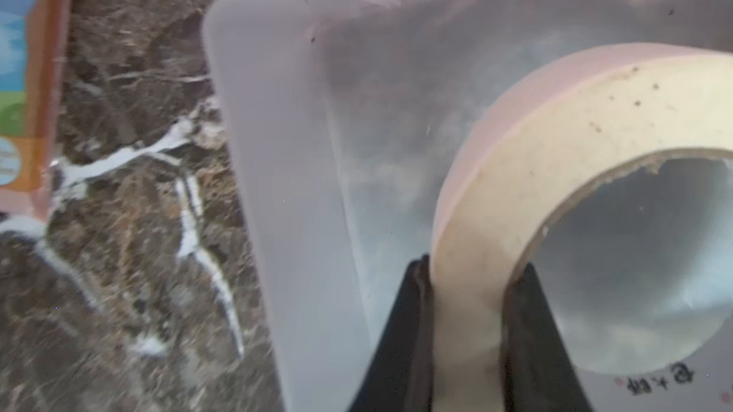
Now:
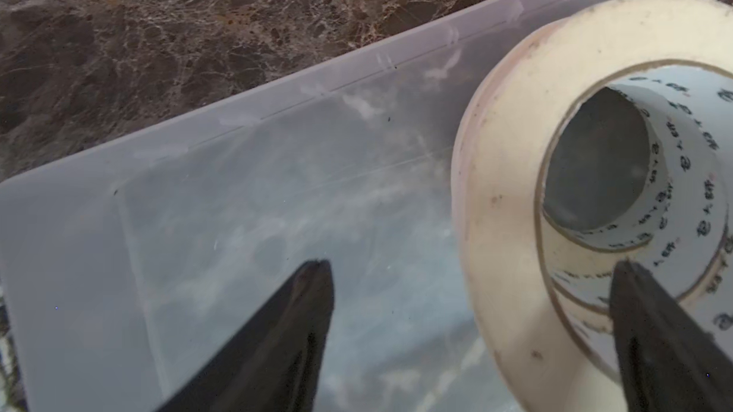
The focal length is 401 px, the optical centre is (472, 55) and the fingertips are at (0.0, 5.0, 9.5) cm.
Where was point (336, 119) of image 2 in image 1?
out of view
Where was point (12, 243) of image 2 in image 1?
[230, 71]
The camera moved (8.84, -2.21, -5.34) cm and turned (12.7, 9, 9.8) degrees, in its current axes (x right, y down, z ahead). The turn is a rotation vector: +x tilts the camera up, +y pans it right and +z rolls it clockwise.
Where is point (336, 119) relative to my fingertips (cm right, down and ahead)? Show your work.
Same point in image 1: out of view, so can't triangulate
Depth: about 20.2 cm
Right of the camera: about -6.9 cm
Down from the camera: about 3.0 cm
From the fingertips = (right, down, depth) - fingertips = (-6.9, 3.0, 20.2) - (0.0, 5.0, 9.5) = (-6.9, -2.0, 10.7) cm
Would closing now pinch that exact spot? no
